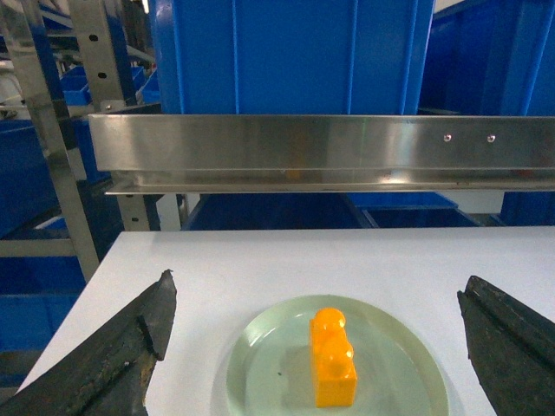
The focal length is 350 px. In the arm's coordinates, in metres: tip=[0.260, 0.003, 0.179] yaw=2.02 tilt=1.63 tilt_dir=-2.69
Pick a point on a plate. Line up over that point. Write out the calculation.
Plate: pixel (269, 373)
Where the gripper would land: below the image
Offset right in the image ≈ -0.020 m
Offset up in the image ≈ 0.131 m
Image right, in the arm's axes = (cos(yaw), sin(yaw)) = (cos(2.02), sin(2.02)) = (-0.434, 0.901)
Image up, in the arm's axes = (-sin(yaw), cos(yaw)) = (-0.901, -0.434)
Move = offset right × image right + offset up × image up = -0.020 × (-0.434, 0.901) + 0.131 × (-0.901, -0.434) = (-0.109, -0.075) m
New position = tip + move = (0.260, 0.003) + (-0.109, -0.075) = (0.151, -0.072) m
Distance to move = √((-0.109)² + (-0.075)²) = 0.132 m
Already lined up (within 0.02 m)? 0.132 ≥ 0.02, so no
